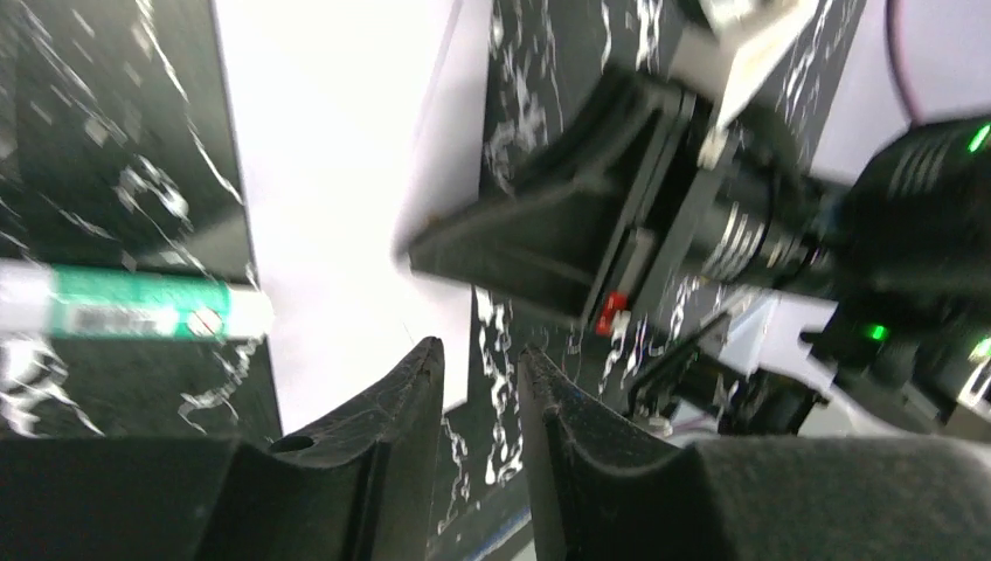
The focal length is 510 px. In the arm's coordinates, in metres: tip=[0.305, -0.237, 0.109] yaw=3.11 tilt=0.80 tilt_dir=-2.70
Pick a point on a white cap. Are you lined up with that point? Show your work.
White cap: pixel (253, 312)
Spot straight below the gripper: (329, 243)
Error right in the picture ≈ -0.039 m
Error up in the picture ≈ -0.010 m
Picture right, in the arm's axes = (cos(yaw), sin(yaw)) = (cos(3.11), sin(3.11)) = (-1.000, 0.032)
Picture up, in the arm's axes = (-sin(yaw), cos(yaw)) = (-0.032, -1.000)
Move = error right × picture right + error up × picture up = -0.039 × (-1.000, 0.032) + (-0.010) × (-0.032, -1.000) = (0.039, 0.009) m
Goal = tip + move = (0.305, -0.237) + (0.039, 0.009) = (0.344, -0.228) m
Length of the move = √(0.039² + 0.009²) = 0.040 m
Lined up (within 0.02 m)? 0.040 ≥ 0.02, so no
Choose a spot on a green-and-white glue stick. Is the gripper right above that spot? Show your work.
Green-and-white glue stick: pixel (77, 303)
Spot straight below the gripper: (329, 243)
Error right in the picture ≈ -0.084 m
Error up in the picture ≈ 0.014 m (measured parallel to the ground, though from here the point appears below the landing spot)
Picture right, in the arm's axes = (cos(yaw), sin(yaw)) = (cos(3.11), sin(3.11)) = (-1.000, 0.032)
Picture up, in the arm's axes = (-sin(yaw), cos(yaw)) = (-0.032, -1.000)
Move = error right × picture right + error up × picture up = -0.084 × (-1.000, 0.032) + 0.014 × (-0.032, -1.000) = (0.084, -0.017) m
Goal = tip + move = (0.305, -0.237) + (0.084, -0.017) = (0.389, -0.254) m
Length of the move = √(0.084² + (-0.017)²) = 0.086 m
Lined up (within 0.02 m)? 0.086 ≥ 0.02, so no
